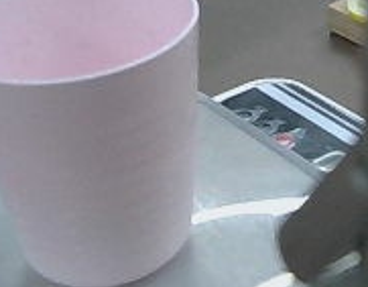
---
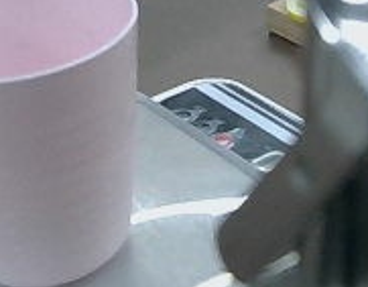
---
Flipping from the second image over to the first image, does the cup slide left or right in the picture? right
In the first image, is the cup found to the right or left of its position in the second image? right
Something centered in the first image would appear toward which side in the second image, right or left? left
